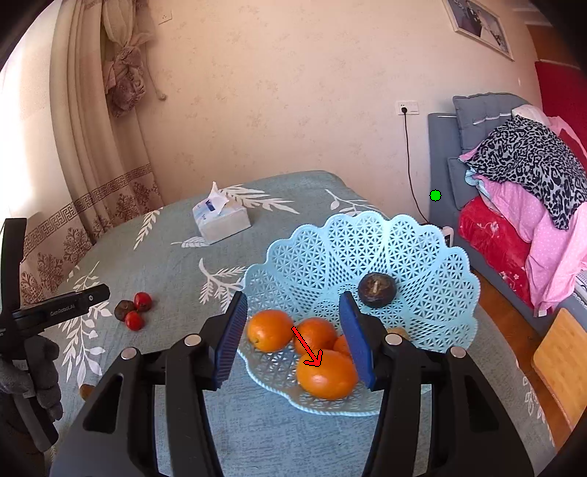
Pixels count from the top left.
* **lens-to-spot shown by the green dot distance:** 131.6cm
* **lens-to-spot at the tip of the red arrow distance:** 13.0cm
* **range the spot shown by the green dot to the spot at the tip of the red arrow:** 159.0cm
